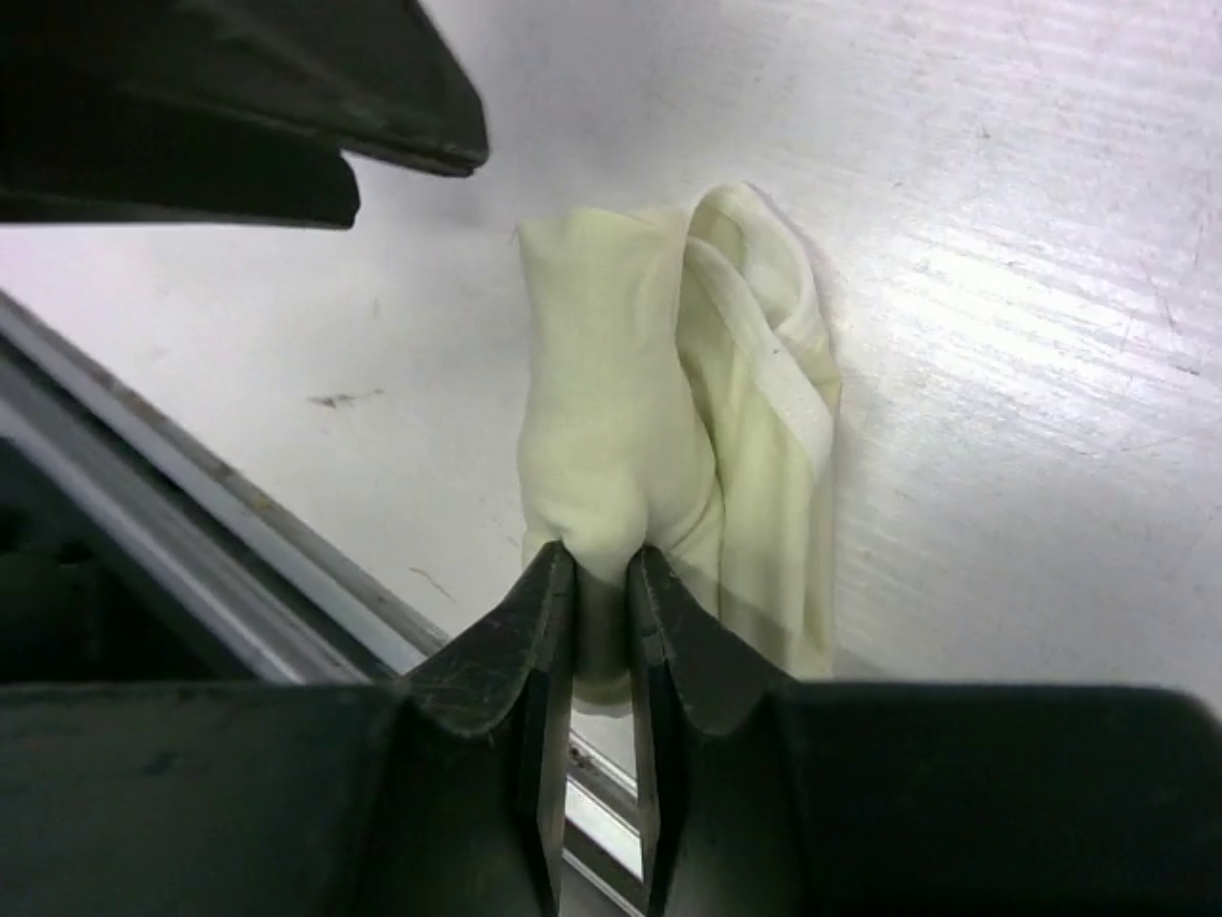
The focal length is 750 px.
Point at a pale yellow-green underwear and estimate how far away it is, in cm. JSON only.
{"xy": [650, 402], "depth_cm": 13.2}
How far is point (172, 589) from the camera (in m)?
0.256
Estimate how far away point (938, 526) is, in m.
0.137
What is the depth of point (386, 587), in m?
0.206
